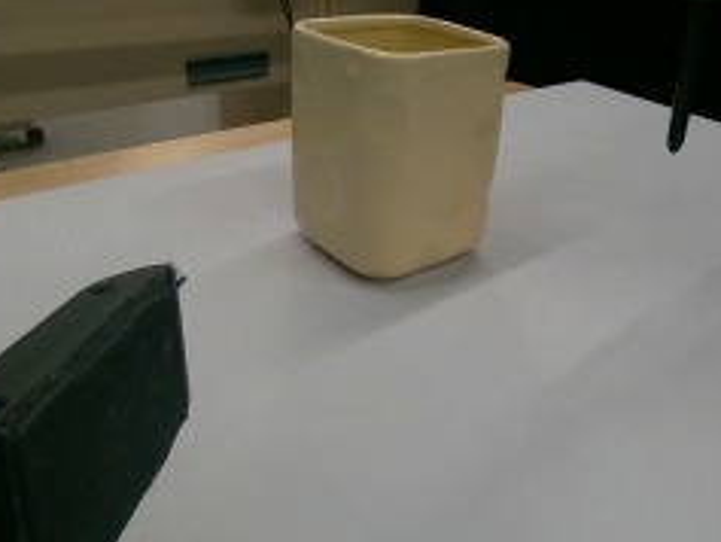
Prompt: How far is the cup @ column 397, row 141 from where the picture was taken?
Response: 27.4 cm

Prompt: If I'm looking through this camera, how far away is pixel column 351, row 388?
Response: 25.3 cm

Prompt: Tell me the distance from the viewpoint to pixel column 463, row 254.
Response: 34.5 cm

Prompt: Who's closer to the camera, pixel column 403, row 44 or pixel column 50, row 452?
Response: pixel column 50, row 452

Prompt: How much distance separates the camera from pixel column 287, row 388?
Response: 25.2 cm

